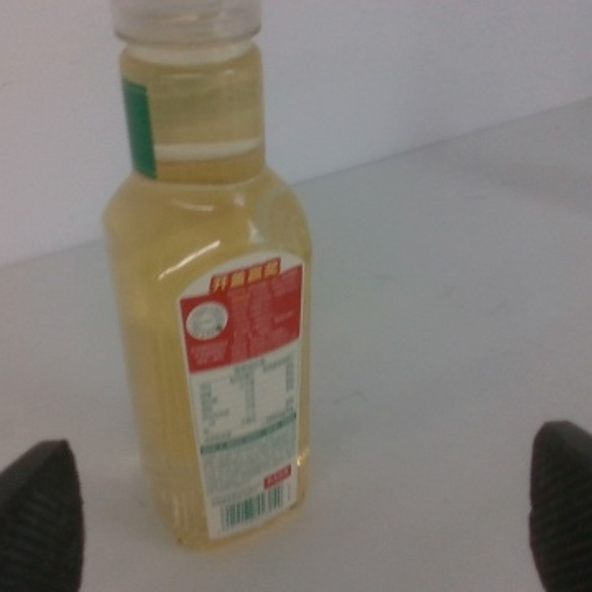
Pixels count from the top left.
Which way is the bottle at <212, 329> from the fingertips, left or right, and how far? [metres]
Left 0.03 metres
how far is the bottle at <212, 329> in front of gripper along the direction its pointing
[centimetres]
11 centimetres
